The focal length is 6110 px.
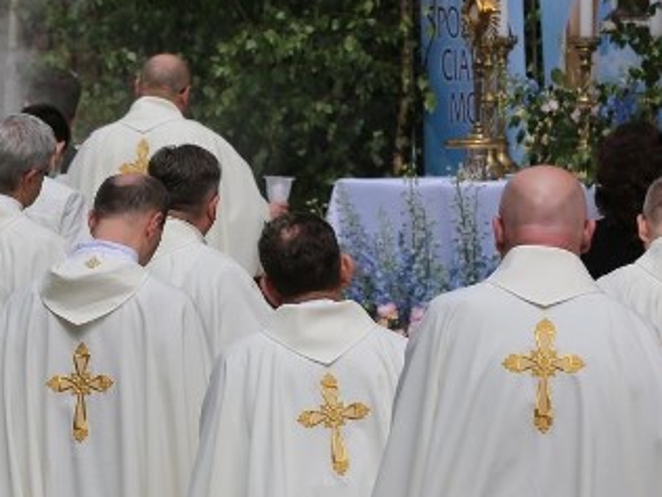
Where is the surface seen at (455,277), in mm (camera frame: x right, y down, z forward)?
(532, 125, 26108)

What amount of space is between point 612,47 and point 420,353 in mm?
16483

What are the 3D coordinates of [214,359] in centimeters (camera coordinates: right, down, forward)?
(-33, 32, 1747)

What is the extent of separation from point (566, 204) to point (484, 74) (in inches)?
654

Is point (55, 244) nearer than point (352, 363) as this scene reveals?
No

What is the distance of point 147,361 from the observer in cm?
1720

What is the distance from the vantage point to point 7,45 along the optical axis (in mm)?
36295

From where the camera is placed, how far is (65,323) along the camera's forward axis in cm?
1722

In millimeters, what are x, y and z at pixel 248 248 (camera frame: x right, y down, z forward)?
(-347, 0, 25596)

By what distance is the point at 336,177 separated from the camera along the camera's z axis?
34.2m

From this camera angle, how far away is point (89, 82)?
115 feet

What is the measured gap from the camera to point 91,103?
1353 inches

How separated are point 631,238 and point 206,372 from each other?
6.46 feet

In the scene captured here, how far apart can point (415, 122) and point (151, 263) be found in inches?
605

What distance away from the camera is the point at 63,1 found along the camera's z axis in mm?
34837

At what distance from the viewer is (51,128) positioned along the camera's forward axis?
70.6 feet

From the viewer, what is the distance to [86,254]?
17.2 m

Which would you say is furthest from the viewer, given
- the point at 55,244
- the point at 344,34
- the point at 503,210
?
the point at 344,34

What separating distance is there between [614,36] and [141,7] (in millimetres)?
6078

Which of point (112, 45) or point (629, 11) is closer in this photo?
point (629, 11)

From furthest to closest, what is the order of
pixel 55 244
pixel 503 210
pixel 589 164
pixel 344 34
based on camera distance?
pixel 344 34 → pixel 589 164 → pixel 55 244 → pixel 503 210

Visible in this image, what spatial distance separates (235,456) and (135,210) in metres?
1.12

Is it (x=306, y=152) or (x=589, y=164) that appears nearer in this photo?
(x=589, y=164)
